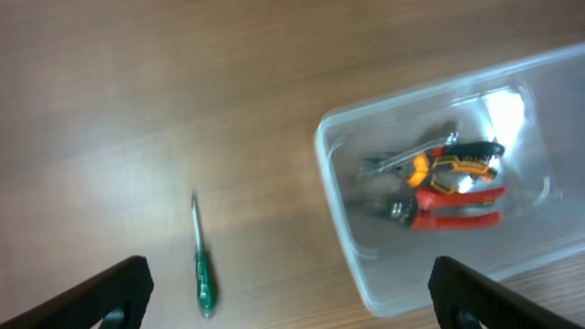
> The green-handled screwdriver - up or down from the tool axis in the wrist image?
down
> What's the fingertip-to-target distance if the target is the container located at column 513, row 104? Measure in centimetres.
around 41 centimetres
> Side offset from my fingertips to the green-handled screwdriver? Measure in centimetres.
left by 10 centimetres
> What is the forward (approach-axis) distance from the jaw tips to the green-handled screwdriver? Measure in centimetres.
around 16 centimetres
> gap between jaw tips and the thin metal shaft located at column 194, row 196? Measure in centimetres.
around 28 centimetres
